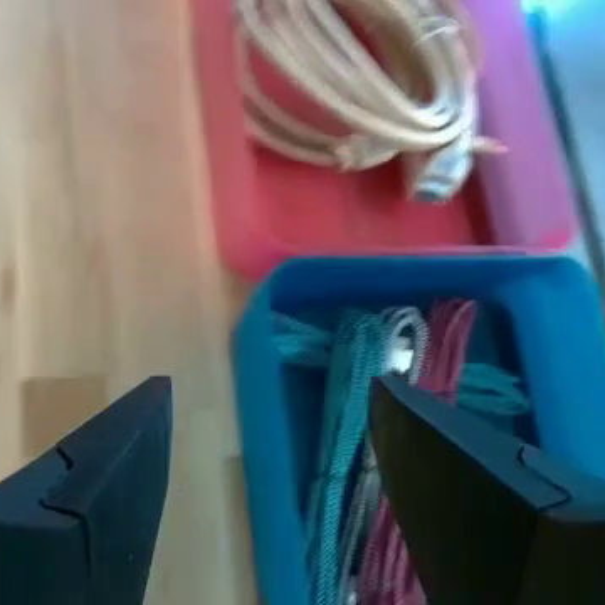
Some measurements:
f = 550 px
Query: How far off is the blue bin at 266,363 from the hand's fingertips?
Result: 11.6 cm.
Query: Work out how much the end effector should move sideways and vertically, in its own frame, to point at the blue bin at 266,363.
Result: The gripper should go 0.5 cm to the right and 4.7 cm down.
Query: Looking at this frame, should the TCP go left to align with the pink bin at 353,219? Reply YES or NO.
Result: NO.
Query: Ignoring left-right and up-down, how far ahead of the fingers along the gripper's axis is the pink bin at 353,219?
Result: Estimated 22.3 cm.
